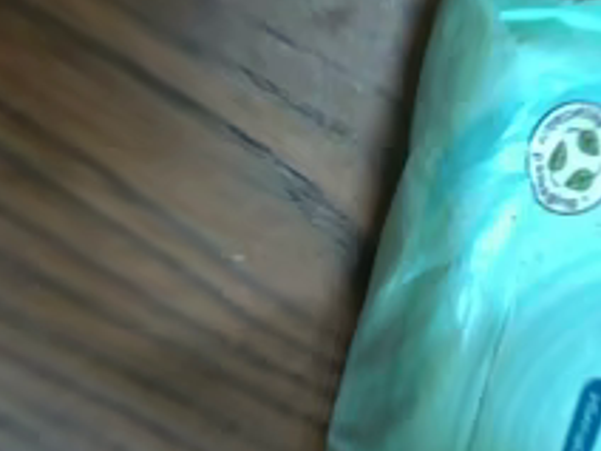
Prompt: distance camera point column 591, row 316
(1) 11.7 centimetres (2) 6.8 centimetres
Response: (1) 11.7 centimetres

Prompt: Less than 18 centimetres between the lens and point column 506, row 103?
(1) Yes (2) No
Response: (1) Yes

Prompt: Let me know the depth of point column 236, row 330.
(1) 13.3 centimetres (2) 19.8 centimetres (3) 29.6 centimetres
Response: (1) 13.3 centimetres

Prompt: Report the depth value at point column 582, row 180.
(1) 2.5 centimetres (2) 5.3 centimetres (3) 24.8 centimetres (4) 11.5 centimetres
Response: (4) 11.5 centimetres

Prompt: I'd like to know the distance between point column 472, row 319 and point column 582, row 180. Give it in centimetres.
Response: 2.3 centimetres

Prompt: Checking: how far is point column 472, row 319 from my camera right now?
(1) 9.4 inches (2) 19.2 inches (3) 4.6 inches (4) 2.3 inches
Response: (3) 4.6 inches

